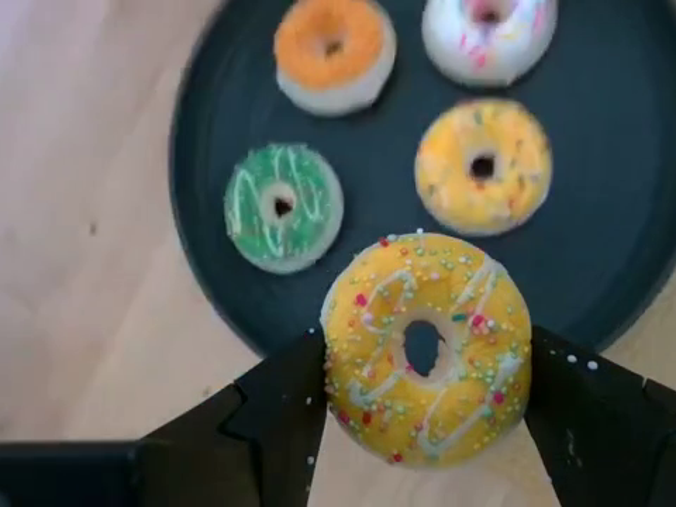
### From the camera, how far is the black plate?
1) 8.7 cm
2) 17.2 cm
3) 34.0 cm
2)

### For a 2 cm opening, is the yellow-iced donut at 426,421 narrow enough?
1) No
2) Yes
1)

### Calculate the distance from the yellow-iced donut at 426,421 to the black plate at 614,90.
1) 5.9 cm
2) 9.4 cm
3) 14.9 cm
3)

### Teleop here, how wide is the mint donut at 282,195 so I can set the jaws?
1) 4.9 cm
2) 2.9 cm
1)

